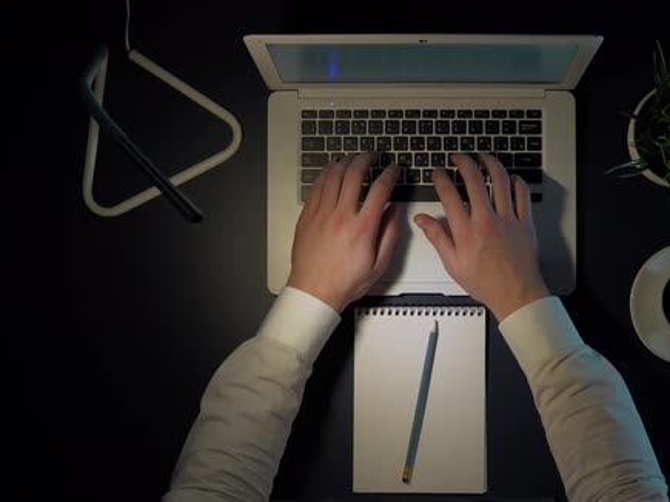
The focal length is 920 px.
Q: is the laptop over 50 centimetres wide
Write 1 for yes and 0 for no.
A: 0
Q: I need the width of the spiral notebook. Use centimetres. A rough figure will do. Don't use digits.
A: fourteen centimetres
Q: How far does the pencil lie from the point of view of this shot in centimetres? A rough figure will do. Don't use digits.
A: one hundred one centimetres
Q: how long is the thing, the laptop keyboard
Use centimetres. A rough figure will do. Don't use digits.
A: twenty-six centimetres
